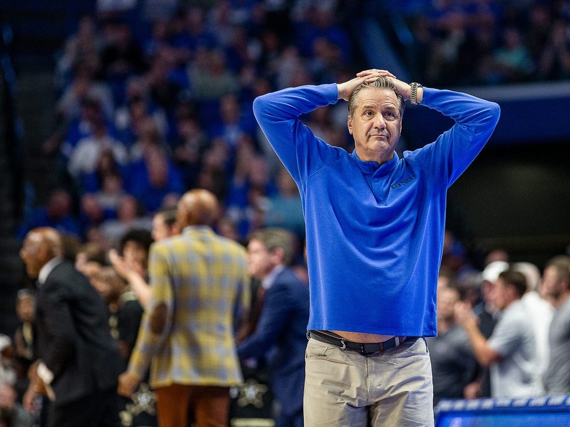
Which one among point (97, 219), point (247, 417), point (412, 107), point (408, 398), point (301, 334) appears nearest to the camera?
point (408, 398)

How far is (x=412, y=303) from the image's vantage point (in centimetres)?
650

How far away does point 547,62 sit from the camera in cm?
2526

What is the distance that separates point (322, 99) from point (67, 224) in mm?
13857

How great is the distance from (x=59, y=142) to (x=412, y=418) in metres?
18.0

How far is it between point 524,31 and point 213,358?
15.2 m

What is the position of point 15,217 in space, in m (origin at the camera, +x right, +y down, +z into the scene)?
(-3.31, 0.05, 23.04)

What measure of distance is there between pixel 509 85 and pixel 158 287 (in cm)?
1520

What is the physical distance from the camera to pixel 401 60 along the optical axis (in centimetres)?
2510

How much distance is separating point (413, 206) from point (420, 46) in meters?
18.3

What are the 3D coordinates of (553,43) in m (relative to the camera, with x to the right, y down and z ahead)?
(3.58, -2.27, 25.03)

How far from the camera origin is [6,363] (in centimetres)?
1610

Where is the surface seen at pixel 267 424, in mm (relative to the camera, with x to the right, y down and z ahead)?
(-138, 1661, 14750)

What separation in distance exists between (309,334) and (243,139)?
51.0ft

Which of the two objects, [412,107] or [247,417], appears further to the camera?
[412,107]

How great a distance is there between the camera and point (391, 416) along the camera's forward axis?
6435 millimetres

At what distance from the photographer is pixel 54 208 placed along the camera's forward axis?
20.6 metres

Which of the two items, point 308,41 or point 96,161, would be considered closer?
point 96,161

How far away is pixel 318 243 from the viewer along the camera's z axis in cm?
672

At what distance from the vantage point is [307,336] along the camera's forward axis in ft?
22.8

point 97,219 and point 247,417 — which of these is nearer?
point 247,417

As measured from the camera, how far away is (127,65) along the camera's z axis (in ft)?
84.7

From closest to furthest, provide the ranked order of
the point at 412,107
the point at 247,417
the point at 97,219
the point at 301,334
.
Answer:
the point at 301,334, the point at 247,417, the point at 97,219, the point at 412,107
